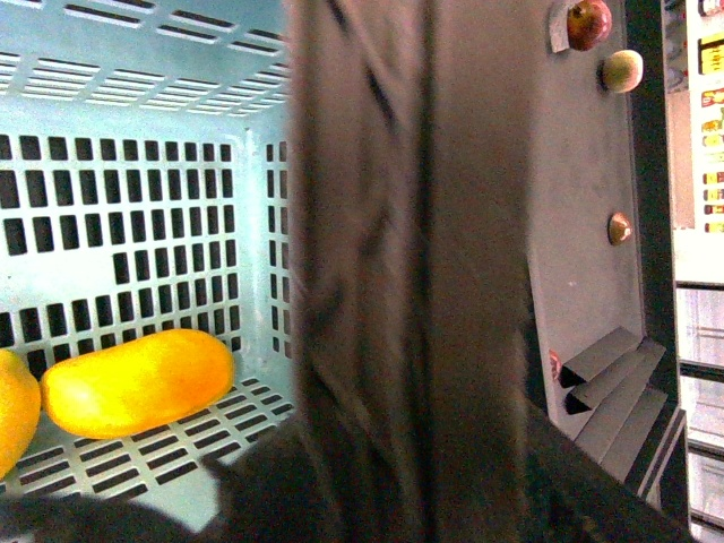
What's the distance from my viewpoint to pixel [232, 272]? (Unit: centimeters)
35.8 cm
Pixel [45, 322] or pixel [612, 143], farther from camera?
Pixel [612, 143]
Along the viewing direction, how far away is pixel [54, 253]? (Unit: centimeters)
27.5 cm
